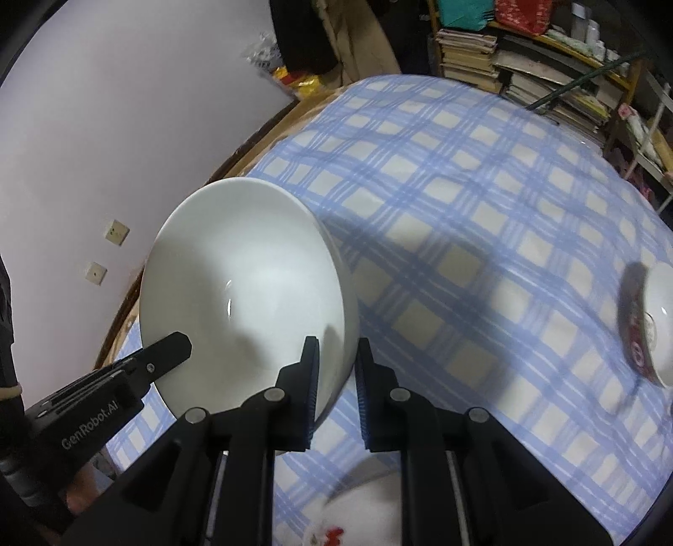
The estimated depth of the point at x=308, y=187 from the camera is 26.1 cm.
The estimated depth of the point at x=419, y=472 from the camera is 4.5 cm.
The estimated depth of the point at x=319, y=191 from the camera is 25.2 cm.
The estimated depth of the point at x=528, y=285 from the camera is 16.3 cm.
